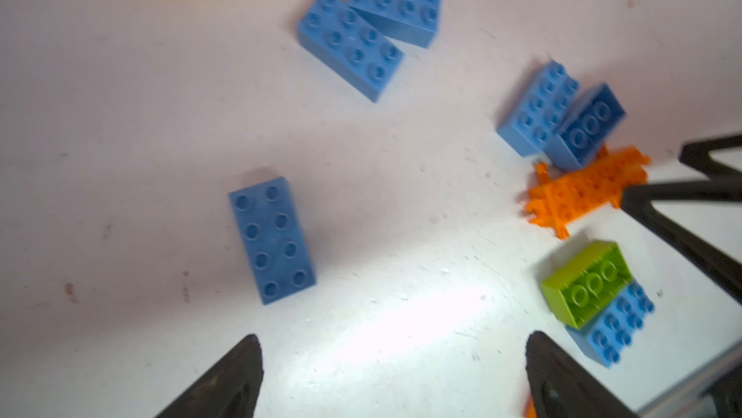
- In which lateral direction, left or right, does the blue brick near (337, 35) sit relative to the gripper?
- left
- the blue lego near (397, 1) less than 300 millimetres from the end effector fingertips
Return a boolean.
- true
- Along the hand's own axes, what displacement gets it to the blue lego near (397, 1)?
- 5 millimetres right / 114 millimetres up / 155 millimetres forward
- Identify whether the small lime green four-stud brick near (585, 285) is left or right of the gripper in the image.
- right
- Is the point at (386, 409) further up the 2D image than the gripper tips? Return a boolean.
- false
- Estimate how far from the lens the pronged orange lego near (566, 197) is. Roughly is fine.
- 208 millimetres
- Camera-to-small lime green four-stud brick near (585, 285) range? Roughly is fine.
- 207 millimetres
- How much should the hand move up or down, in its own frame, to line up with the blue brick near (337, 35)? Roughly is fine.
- 94 millimetres up
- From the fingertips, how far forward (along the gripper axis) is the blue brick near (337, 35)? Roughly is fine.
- 133 millimetres
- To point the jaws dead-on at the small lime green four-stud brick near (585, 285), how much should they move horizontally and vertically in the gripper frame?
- 148 millimetres right / 62 millimetres down
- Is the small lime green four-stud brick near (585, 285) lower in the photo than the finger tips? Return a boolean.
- false
